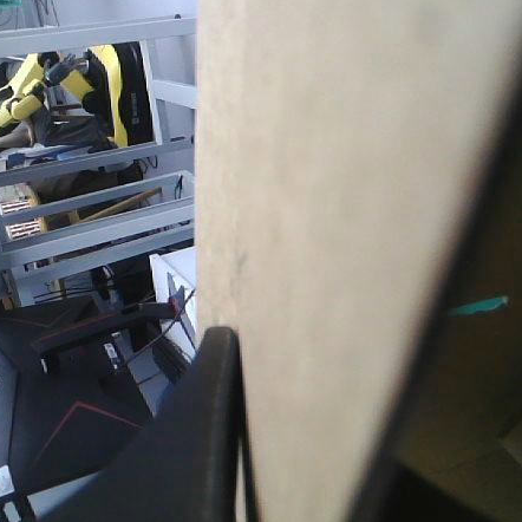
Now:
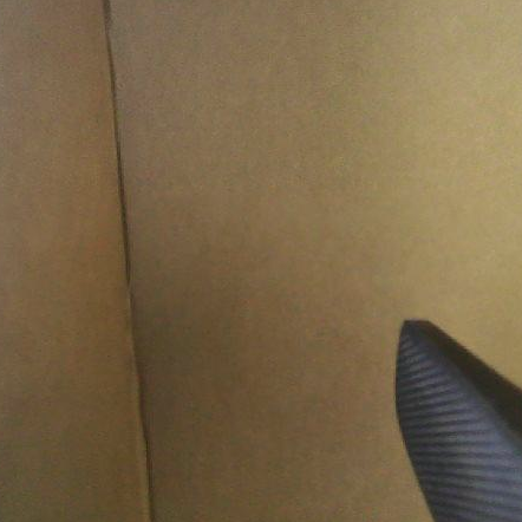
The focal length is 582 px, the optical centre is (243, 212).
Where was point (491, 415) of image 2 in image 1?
on the gripper
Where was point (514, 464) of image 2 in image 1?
on the gripper
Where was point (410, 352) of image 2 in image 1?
on the gripper
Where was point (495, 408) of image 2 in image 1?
on the gripper
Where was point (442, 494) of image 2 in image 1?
on the gripper
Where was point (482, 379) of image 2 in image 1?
on the gripper
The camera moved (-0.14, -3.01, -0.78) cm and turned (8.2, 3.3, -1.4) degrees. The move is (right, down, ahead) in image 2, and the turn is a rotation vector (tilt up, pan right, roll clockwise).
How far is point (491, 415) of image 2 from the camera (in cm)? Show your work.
Same point in image 1: it moves with the camera, so can't triangulate
Estimated depth ≈ 8.2 cm
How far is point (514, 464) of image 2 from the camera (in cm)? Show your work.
Same point in image 1: it moves with the camera, so can't triangulate
Estimated depth ≈ 7.3 cm
